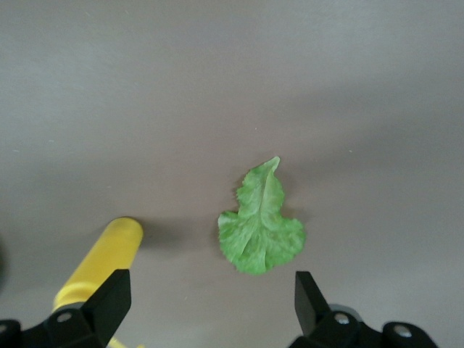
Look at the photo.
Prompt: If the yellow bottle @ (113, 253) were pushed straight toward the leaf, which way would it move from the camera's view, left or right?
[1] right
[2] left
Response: [1] right

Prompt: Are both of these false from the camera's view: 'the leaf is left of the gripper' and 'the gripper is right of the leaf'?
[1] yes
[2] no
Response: [1] yes

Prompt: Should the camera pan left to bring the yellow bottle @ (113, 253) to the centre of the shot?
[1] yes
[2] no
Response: [1] yes

